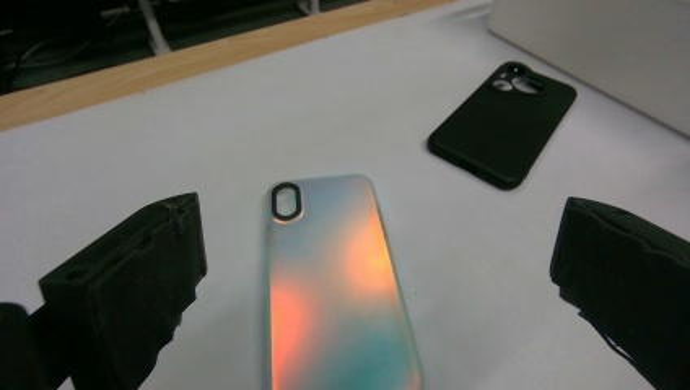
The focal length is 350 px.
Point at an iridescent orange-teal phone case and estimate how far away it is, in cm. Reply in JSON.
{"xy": [337, 285], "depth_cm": 19.9}
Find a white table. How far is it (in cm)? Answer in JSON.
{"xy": [163, 138], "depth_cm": 28.3}
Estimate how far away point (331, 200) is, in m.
0.237
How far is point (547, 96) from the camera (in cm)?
32.2
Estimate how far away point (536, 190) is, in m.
0.261
